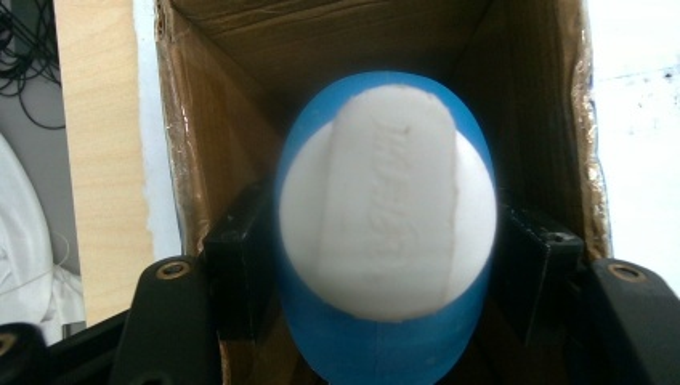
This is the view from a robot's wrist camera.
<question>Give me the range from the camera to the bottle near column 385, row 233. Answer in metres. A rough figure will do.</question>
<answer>0.07</answer>
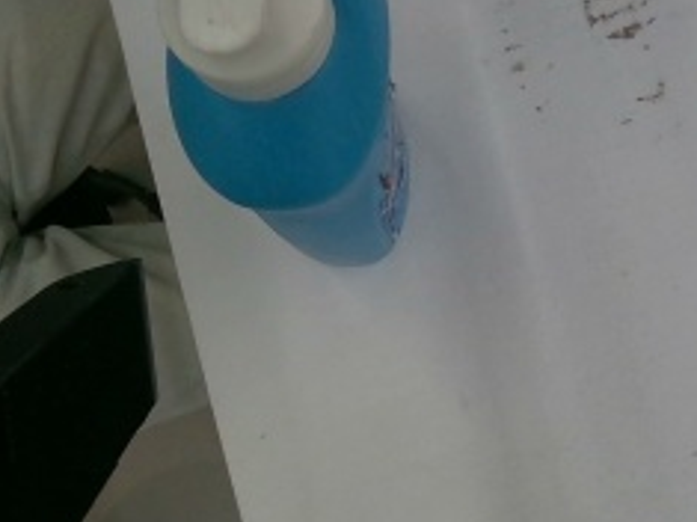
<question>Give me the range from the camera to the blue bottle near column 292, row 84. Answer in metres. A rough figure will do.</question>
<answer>0.13</answer>
